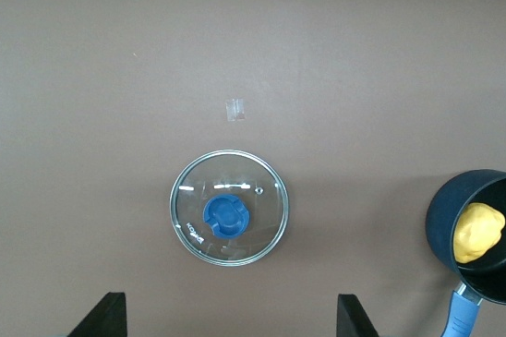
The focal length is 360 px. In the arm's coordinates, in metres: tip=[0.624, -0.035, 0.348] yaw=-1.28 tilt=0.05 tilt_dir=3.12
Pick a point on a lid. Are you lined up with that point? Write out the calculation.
Lid: at (230, 220)
Spot straight below the gripper: (253, 174)
Gap right in the image ≈ -0.030 m
Gap up in the image ≈ -0.052 m
Image right, in the arm's axes = (cos(yaw), sin(yaw)) = (cos(-1.28), sin(-1.28)) = (0.287, -0.958)
Image up, in the arm's axes = (-sin(yaw), cos(yaw)) = (0.958, 0.287)
Move = gap right * image right + gap up * image up = -0.030 * (0.287, -0.958) + (-0.052) * (0.958, 0.287) = (-0.058, 0.014) m
Goal = tip + move = (0.624, -0.035) + (-0.058, 0.014) = (0.566, -0.021) m
Distance to move = sqrt((-0.058)^2 + 0.014^2) = 0.060 m
Lined up (within 0.02 m)? 0.060 >= 0.02, so no
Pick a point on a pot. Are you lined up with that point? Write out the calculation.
Pot: at (444, 218)
Spot straight below the gripper: (253, 174)
Gap right in the image ≈ 0.252 m
Gap up in the image ≈ -0.055 m
Image right, in the arm's axes = (cos(yaw), sin(yaw)) = (cos(-1.28), sin(-1.28)) = (0.287, -0.958)
Image up, in the arm's axes = (-sin(yaw), cos(yaw)) = (0.958, 0.287)
Move = gap right * image right + gap up * image up = 0.252 * (0.287, -0.958) + (-0.055) * (0.958, 0.287) = (0.020, -0.257) m
Goal = tip + move = (0.624, -0.035) + (0.020, -0.257) = (0.644, -0.292) m
Distance to move = sqrt(0.020^2 + (-0.257)^2) = 0.258 m
Lined up (within 0.02 m)? 0.258 >= 0.02, so no
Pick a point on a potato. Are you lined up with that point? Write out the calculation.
Potato: at (479, 232)
Spot straight below the gripper: (253, 174)
Gap right in the image ≈ 0.301 m
Gap up in the image ≈ -0.075 m
Image right, in the arm's axes = (cos(yaw), sin(yaw)) = (cos(-1.28), sin(-1.28)) = (0.287, -0.958)
Image up, in the arm's axes = (-sin(yaw), cos(yaw)) = (0.958, 0.287)
Move = gap right * image right + gap up * image up = 0.301 * (0.287, -0.958) + (-0.075) * (0.958, 0.287) = (0.015, -0.310) m
Goal = tip + move = (0.624, -0.035) + (0.015, -0.310) = (0.639, -0.345) m
Distance to move = sqrt(0.015^2 + (-0.310)^2) = 0.310 m
Lined up (within 0.02 m)? 0.310 >= 0.02, so no
